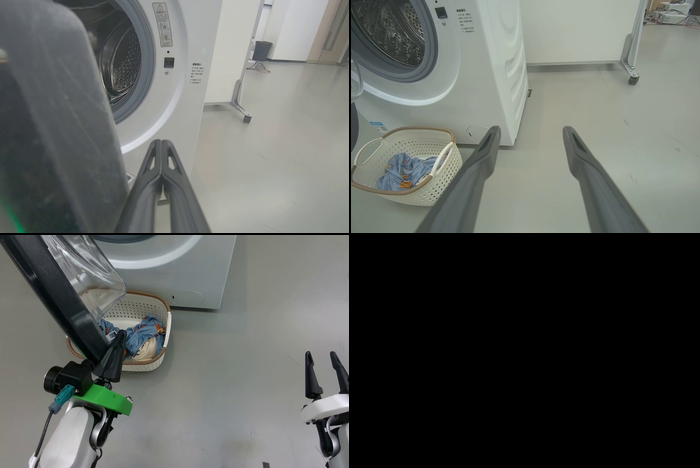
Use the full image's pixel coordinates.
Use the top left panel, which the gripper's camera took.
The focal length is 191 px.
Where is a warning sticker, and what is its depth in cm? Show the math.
Pixel: (162, 23)
Opposite edges: (158, 3), (168, 46)
Span in the image = sqrt((168 - 158)^2 + (46 - 3)^2) = 44 px
Actual span: about 8.5 cm
Distance from the camera = focal length * actual span / span in the image = 191 * 8.5 / 44 = 36.9 cm
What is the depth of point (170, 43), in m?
0.412
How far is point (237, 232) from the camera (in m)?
0.588
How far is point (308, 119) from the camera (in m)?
1.325
